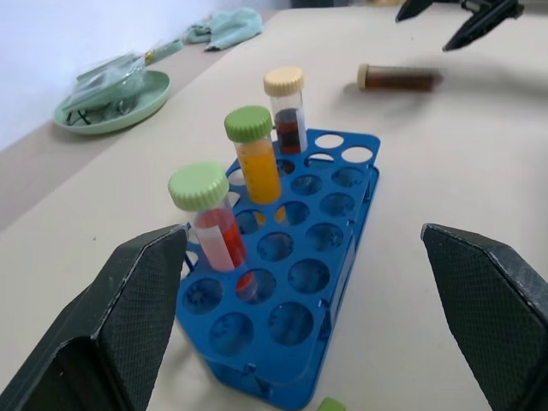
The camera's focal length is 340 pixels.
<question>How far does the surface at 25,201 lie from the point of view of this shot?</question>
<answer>Approx. 0.424 m.</answer>
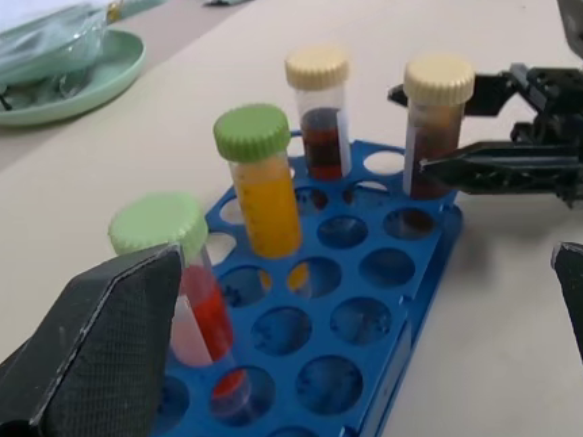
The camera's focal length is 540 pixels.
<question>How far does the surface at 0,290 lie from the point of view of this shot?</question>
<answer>Approx. 0.349 m.</answer>
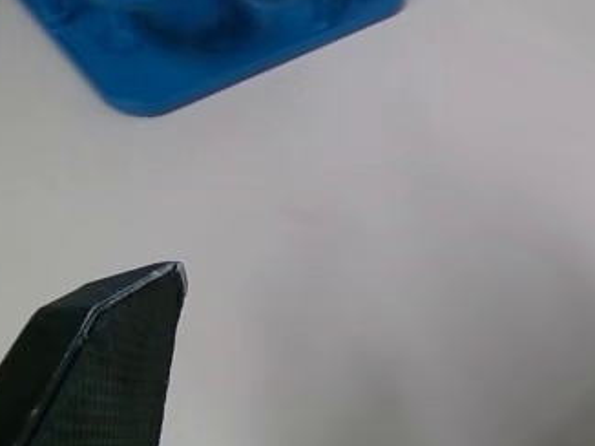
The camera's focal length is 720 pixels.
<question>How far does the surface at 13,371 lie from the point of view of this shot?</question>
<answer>Approx. 0.070 m.</answer>
